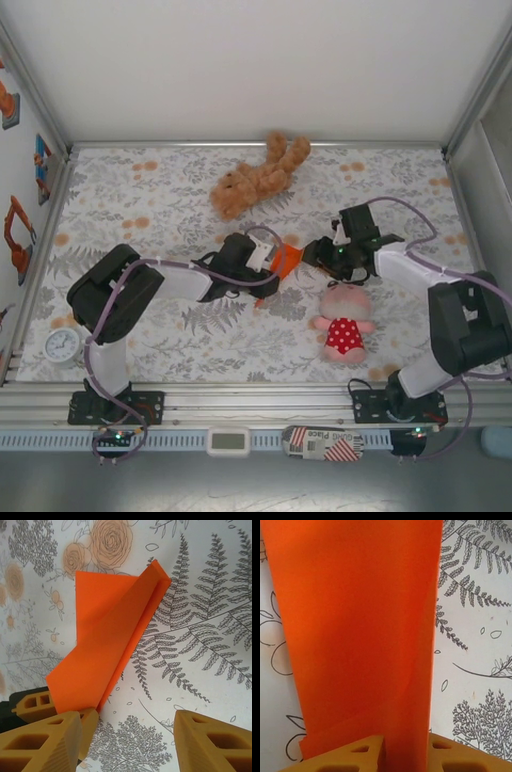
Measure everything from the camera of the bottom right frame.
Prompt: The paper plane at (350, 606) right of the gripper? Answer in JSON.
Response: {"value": false}

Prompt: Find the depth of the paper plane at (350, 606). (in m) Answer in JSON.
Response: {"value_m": 0.10}

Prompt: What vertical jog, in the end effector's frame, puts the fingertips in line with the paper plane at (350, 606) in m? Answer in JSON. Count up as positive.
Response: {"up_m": 0.04}

